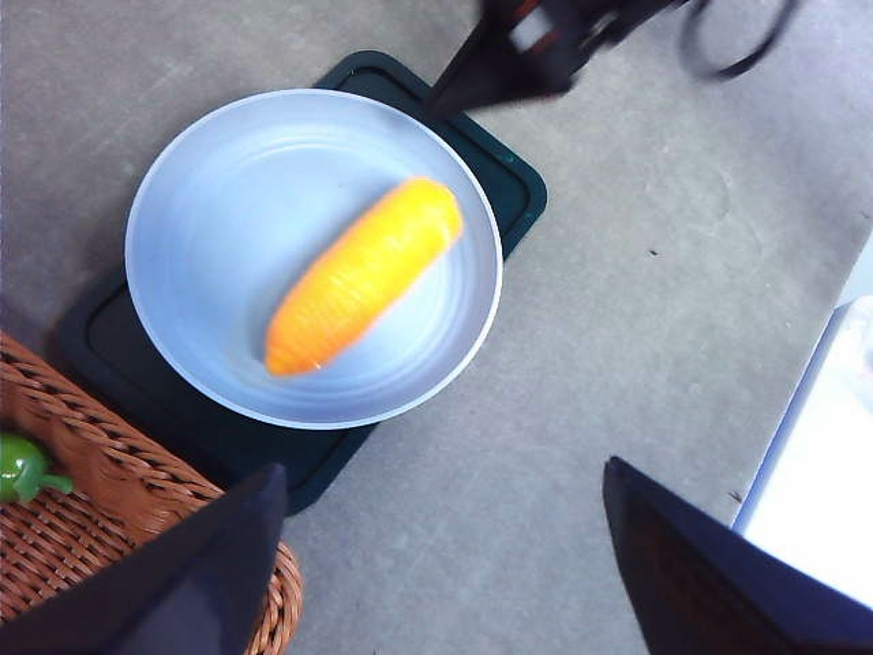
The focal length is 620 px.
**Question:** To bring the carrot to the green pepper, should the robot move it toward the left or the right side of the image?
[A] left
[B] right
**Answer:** [A]

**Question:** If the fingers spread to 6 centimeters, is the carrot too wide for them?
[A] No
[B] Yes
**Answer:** [A]

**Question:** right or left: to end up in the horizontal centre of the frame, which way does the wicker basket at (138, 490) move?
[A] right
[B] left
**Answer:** [A]

